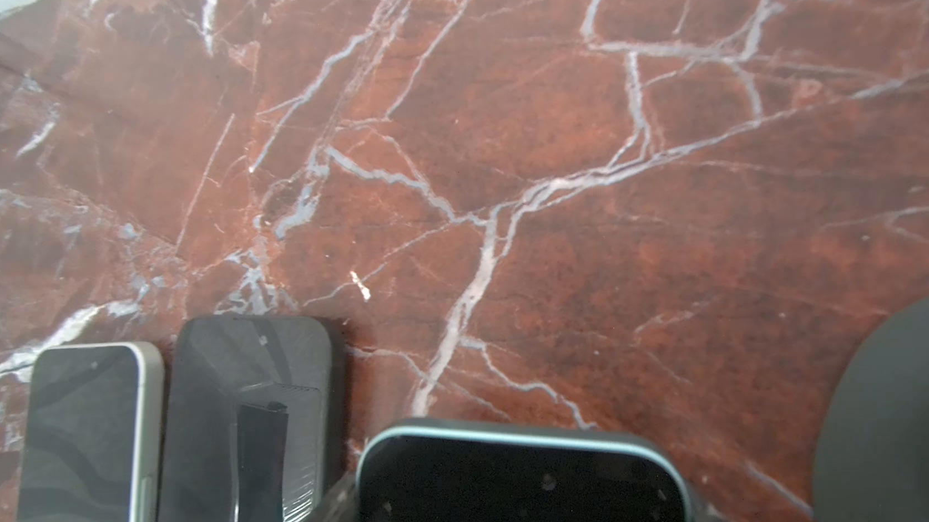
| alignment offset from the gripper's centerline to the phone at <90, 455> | Left: 16.1 centimeters and down: 3.7 centimeters. |
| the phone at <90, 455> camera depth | 14.6 centimeters. |
